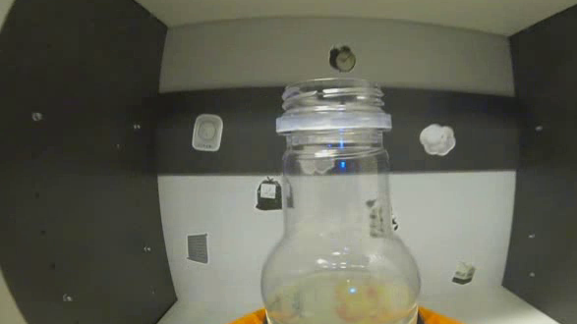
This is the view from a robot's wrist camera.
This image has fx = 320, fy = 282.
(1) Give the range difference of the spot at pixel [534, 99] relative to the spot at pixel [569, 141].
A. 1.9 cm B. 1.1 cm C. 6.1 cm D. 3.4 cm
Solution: C.
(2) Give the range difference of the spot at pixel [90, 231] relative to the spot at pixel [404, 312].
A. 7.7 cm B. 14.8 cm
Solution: B.
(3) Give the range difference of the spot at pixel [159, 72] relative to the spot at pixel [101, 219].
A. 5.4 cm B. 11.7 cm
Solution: B.
